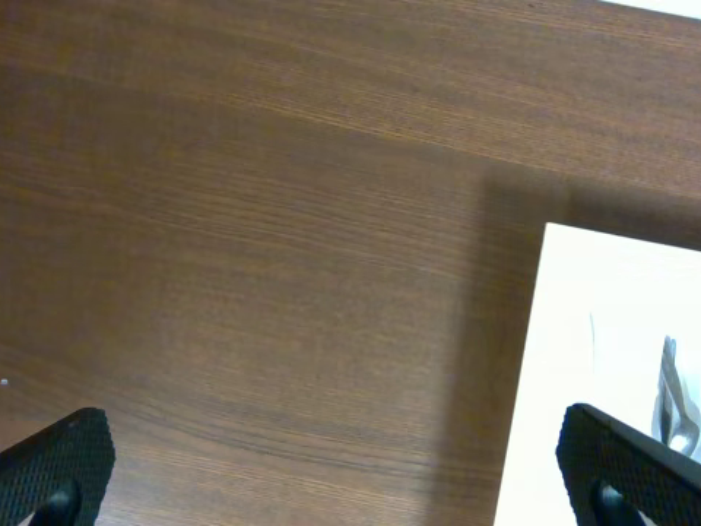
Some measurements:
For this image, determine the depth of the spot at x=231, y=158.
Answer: 0.384 m.
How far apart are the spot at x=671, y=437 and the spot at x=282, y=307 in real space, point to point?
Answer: 0.326 m.
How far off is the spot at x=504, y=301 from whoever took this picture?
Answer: 0.384 m.
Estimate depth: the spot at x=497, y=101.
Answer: 0.392 m.
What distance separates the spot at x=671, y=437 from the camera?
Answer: 0.379 m.
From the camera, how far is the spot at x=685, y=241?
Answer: 0.390 m.
